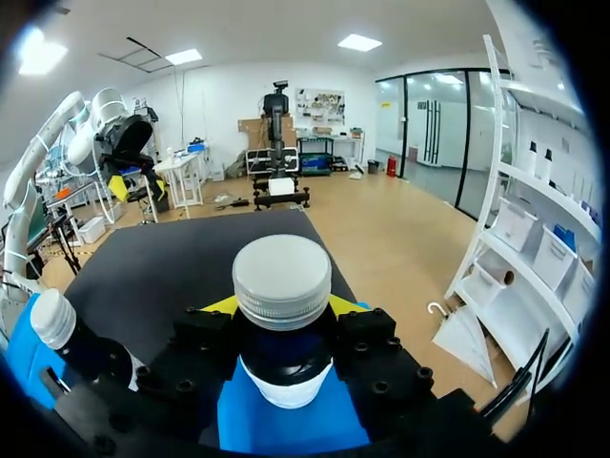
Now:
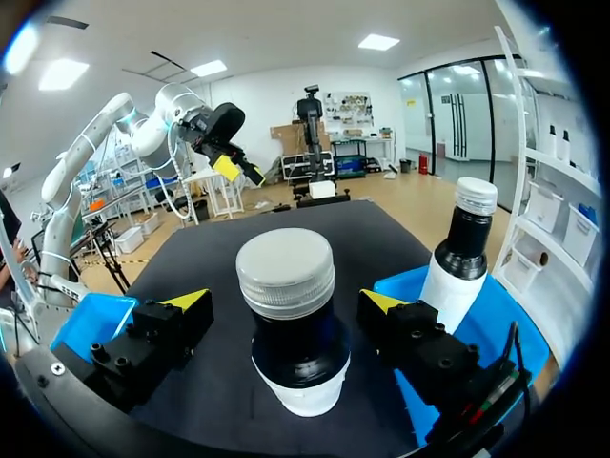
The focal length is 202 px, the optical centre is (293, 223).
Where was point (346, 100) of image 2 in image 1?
[319, 98]
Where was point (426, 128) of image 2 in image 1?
[398, 131]
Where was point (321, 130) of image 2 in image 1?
[289, 125]
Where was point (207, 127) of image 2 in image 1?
[115, 142]
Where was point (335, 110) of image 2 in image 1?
[306, 106]
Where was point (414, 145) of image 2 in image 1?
[384, 147]
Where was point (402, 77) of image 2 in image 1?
[380, 80]
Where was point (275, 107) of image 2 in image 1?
[246, 98]
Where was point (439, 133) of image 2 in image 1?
[412, 137]
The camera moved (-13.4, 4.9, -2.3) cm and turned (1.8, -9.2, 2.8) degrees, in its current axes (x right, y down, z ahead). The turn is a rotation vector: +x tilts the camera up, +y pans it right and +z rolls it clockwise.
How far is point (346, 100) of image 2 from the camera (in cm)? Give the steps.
In image 1: (319, 98)
Lens distortion: too large to triangulate
Estimated depth ~ 365.5 cm
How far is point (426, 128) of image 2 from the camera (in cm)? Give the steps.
In image 1: (398, 131)
Lens distortion: too large to triangulate
Estimated depth ~ 323.5 cm
